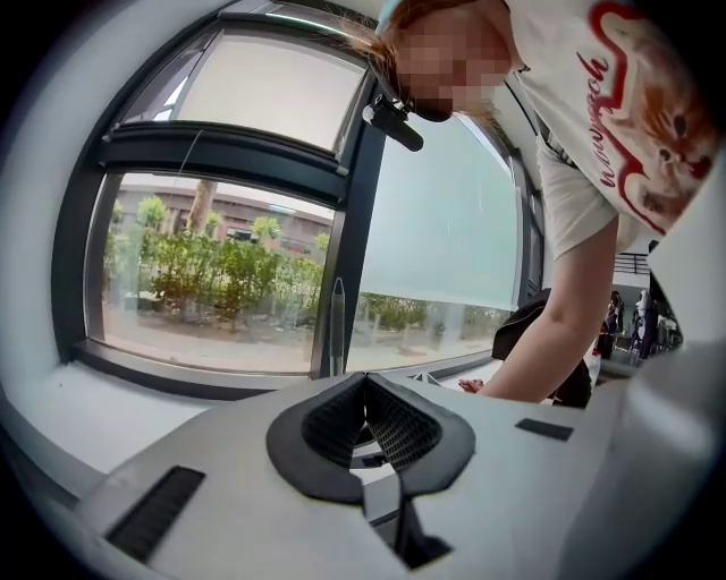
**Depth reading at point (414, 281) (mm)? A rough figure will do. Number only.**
689

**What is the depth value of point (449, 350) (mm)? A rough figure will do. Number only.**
858

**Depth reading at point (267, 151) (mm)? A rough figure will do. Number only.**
340

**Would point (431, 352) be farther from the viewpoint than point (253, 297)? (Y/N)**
Y.

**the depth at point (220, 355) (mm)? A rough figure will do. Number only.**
407

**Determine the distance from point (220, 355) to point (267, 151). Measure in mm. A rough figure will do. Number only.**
601

